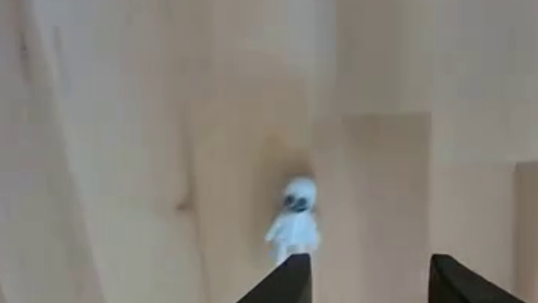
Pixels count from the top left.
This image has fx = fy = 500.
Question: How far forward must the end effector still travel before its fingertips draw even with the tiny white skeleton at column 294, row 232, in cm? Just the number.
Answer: 6.7

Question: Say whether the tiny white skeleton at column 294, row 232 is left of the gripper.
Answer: Yes.

